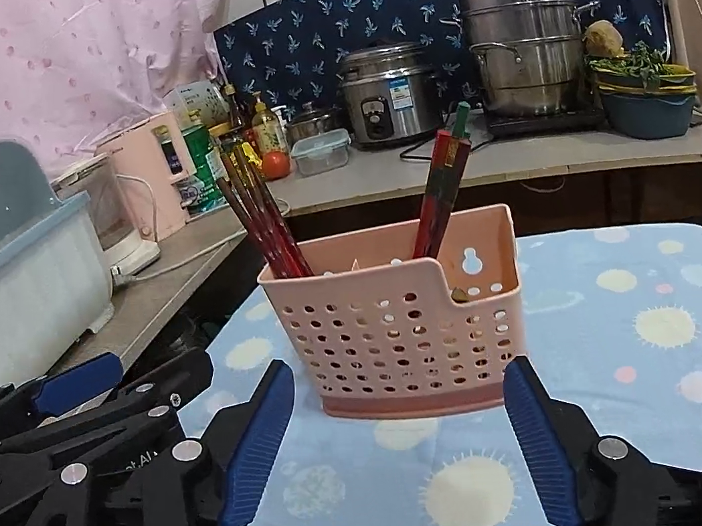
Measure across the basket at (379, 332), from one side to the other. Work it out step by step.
True size ≈ 16.1 cm
Edge pixels: (380, 227), (415, 417)
Size in pixels = sqrt((415 - 380)^2 + (417 - 227)^2) = 193 px
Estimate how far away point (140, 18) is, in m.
0.858
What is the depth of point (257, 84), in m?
1.283
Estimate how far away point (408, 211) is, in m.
0.872
